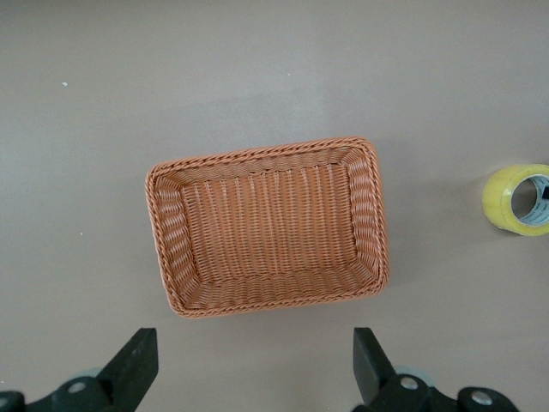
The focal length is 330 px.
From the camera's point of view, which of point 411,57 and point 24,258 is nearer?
point 411,57

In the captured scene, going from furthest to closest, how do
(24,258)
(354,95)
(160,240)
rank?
(24,258) > (354,95) > (160,240)

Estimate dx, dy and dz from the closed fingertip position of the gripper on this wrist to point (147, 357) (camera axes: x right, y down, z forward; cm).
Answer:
(-4.5, 0.0, -2.5)

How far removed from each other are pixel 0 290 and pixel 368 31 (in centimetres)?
76.1

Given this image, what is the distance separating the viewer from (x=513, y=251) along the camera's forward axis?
565mm

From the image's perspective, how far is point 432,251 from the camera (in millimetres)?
565

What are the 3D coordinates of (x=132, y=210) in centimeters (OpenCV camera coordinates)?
(-24.4, 0.2, 56.0)

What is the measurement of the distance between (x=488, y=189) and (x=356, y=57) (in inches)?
11.96

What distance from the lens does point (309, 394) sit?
594mm

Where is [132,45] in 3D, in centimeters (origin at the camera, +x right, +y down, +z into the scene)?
(-23.0, -26.2, 52.5)

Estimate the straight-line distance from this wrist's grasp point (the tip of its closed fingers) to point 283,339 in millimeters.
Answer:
451

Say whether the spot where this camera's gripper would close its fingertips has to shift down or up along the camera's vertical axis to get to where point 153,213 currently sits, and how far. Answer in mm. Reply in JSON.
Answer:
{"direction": "up", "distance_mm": 57}

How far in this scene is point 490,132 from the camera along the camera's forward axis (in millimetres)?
539

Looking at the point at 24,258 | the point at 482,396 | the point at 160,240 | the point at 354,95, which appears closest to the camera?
the point at 482,396

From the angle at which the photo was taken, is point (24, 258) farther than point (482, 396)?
Yes

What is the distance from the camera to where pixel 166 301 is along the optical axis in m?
0.578

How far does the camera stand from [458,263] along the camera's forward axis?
56.7 centimetres

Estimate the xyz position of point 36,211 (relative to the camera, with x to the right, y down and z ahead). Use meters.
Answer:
(-0.410, 0.003, 0.561)

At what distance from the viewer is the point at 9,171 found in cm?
55.3

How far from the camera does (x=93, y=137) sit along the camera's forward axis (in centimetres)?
54.5

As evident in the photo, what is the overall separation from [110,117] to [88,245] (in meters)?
0.220

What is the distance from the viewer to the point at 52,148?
1.796 feet

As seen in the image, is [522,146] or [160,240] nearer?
[160,240]

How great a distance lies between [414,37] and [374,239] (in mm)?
325

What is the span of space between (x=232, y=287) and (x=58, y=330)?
0.331 m

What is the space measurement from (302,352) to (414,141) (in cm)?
40.8

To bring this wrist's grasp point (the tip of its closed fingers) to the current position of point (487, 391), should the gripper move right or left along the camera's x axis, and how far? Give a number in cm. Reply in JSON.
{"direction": "right", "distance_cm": 7.2}
